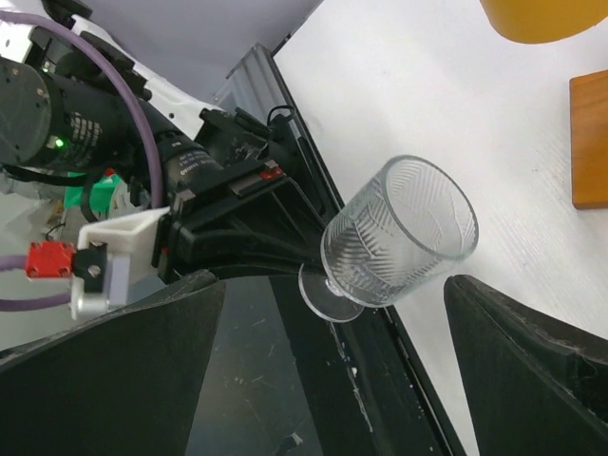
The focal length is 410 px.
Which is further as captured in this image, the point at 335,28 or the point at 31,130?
the point at 335,28

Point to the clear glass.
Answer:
(401,237)

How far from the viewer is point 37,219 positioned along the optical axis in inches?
95.63

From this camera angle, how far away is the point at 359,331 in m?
0.458

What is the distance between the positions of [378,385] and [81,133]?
351mm

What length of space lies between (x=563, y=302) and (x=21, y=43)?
0.496 m

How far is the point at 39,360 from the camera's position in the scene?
6.8 centimetres

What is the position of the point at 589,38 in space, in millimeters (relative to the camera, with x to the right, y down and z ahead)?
(272, -181, 364)

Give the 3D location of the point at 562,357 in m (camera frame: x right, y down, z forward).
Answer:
(0.046, 0.023, 0.069)

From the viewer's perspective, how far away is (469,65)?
445 mm

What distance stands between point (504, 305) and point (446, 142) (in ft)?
1.235

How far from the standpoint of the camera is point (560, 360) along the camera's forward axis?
7.0cm

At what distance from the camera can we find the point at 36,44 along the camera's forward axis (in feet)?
1.096

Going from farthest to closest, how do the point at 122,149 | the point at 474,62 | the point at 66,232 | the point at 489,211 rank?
the point at 66,232 → the point at 474,62 → the point at 489,211 → the point at 122,149

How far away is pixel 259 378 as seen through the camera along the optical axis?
1.756 ft

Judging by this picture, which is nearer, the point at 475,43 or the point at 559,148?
the point at 559,148

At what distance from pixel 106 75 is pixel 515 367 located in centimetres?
33.0

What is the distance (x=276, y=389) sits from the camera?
0.511 m
